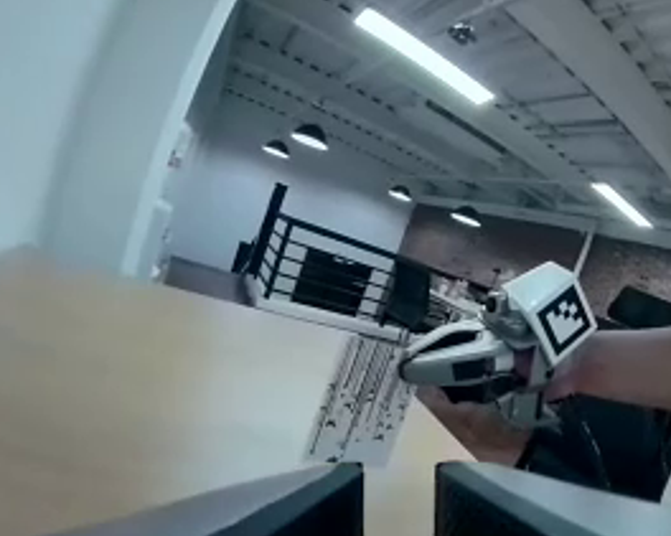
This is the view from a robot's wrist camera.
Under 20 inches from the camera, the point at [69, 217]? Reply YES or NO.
NO

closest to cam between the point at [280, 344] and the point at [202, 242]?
It's the point at [280, 344].

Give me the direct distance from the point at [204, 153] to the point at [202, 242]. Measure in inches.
The distance is about 45.5 inches.

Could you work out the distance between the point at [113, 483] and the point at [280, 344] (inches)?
About 23.7 inches, straight-line.

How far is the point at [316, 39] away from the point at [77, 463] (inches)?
Just about 178.2 inches.

